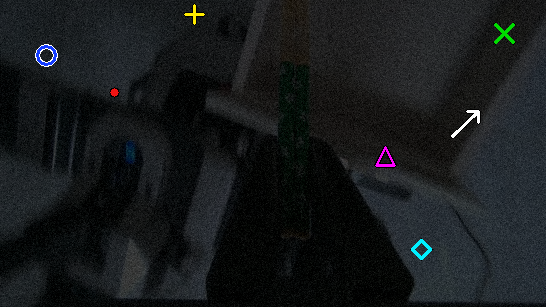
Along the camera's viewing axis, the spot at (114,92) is 42.0 inches out.
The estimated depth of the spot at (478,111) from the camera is 15.4 inches.
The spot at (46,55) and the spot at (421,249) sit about 58.4 inches from each other.
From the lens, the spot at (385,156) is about 16.3 inches away.
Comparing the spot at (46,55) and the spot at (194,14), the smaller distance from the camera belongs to the spot at (194,14).
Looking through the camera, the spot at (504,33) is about 15.8 inches away.
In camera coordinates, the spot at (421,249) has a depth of 35.5 inches.
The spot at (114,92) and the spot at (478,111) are 44.4 inches apart.
